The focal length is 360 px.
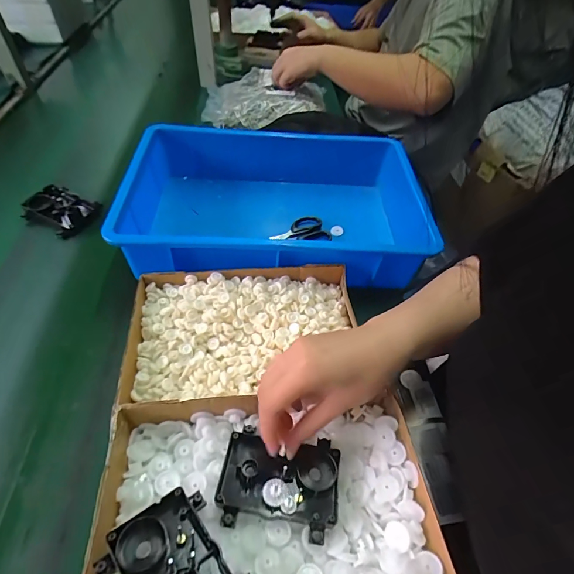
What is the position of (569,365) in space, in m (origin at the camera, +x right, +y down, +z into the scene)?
(0.306, 0.085, 0.391)

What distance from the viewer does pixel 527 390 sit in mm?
398

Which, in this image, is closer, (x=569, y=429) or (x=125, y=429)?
(x=125, y=429)

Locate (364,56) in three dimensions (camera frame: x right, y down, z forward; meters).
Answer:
(0.133, -0.394, 0.617)

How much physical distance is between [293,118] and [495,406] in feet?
1.739

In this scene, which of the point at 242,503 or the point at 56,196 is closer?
the point at 242,503

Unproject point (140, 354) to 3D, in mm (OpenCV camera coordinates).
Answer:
(-158, 73, 391)

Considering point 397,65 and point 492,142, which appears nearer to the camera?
point 397,65

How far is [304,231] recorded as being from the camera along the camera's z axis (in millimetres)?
560

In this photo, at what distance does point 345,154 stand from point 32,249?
1.640ft

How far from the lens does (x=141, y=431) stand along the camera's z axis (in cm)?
35.1

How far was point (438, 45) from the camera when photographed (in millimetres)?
576

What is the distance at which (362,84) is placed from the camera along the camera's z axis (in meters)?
0.609

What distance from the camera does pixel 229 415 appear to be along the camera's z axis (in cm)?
35.7

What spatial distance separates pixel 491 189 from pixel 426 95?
30.54 inches

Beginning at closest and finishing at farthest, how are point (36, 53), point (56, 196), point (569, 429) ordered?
point (569, 429) → point (56, 196) → point (36, 53)

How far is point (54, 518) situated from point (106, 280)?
0.834 ft

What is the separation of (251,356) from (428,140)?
673mm

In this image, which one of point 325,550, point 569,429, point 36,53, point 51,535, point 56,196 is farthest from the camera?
point 36,53

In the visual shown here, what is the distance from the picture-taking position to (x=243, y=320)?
0.421 metres

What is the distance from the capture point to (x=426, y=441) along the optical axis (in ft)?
1.217

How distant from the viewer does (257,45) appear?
2.698 feet

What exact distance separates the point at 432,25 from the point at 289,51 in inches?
9.78
